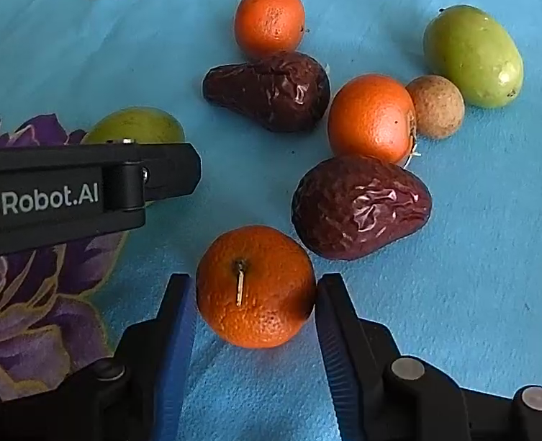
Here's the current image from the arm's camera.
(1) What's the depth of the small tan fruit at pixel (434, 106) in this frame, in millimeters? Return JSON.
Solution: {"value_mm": 158}
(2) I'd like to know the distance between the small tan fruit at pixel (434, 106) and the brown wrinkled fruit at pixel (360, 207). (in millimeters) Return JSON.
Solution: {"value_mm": 62}
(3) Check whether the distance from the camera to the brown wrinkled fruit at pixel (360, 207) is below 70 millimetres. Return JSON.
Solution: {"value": false}
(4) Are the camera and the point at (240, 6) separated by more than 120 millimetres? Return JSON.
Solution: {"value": true}
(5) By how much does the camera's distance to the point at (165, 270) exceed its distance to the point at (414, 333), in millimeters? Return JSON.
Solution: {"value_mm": 22}
